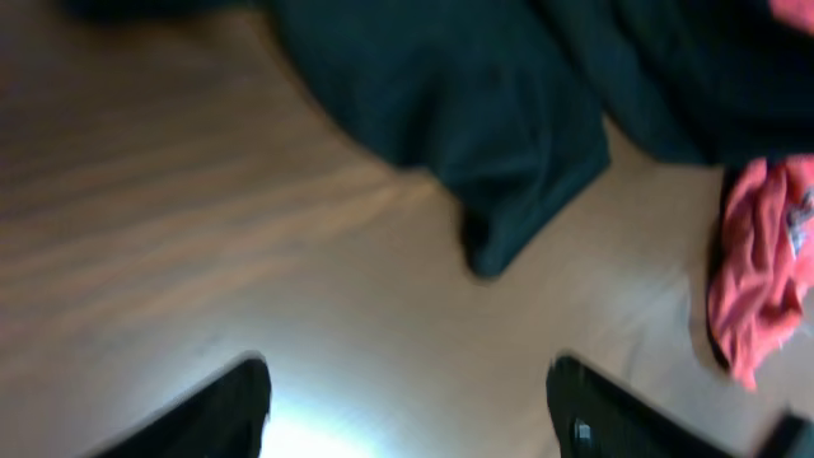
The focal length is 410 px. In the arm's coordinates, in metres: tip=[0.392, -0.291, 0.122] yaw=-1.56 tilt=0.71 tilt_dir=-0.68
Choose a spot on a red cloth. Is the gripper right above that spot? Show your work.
Red cloth: pixel (765, 279)
Spot straight below the gripper: (285, 311)
Gap right in the image ≈ 0.394 m
Gap up in the image ≈ 0.012 m
Image right, in the arm's axes = (cos(yaw), sin(yaw)) = (cos(-1.56), sin(-1.56)) = (0.011, -1.000)
Image up, in the arm's axes = (-sin(yaw), cos(yaw)) = (1.000, 0.011)
Move = gap right × image right + gap up × image up = 0.394 × (0.011, -1.000) + 0.012 × (1.000, 0.011) = (0.016, -0.394) m
Target = tip + move = (0.392, -0.291) + (0.016, -0.394) = (0.408, -0.685) m
Length of the move = √(0.016² + (-0.394)²) = 0.394 m
Lined up (within 0.02 m)? 0.394 ≥ 0.02, so no
